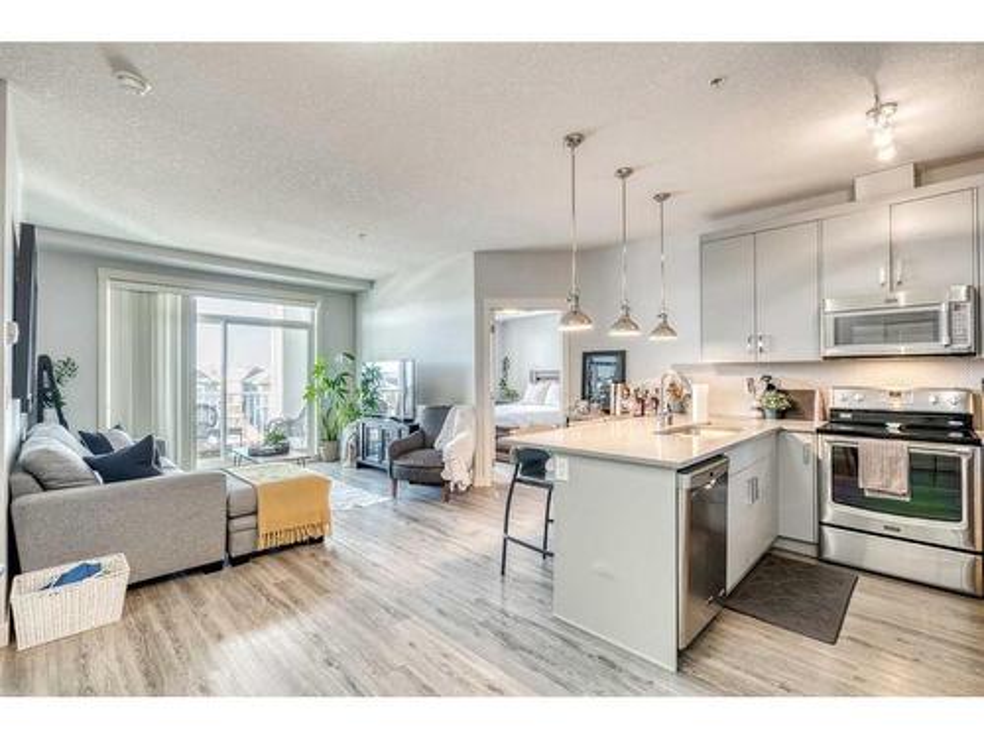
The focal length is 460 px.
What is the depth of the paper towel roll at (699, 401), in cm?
357.2
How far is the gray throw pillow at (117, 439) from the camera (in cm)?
413.9
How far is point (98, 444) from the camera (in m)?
3.705
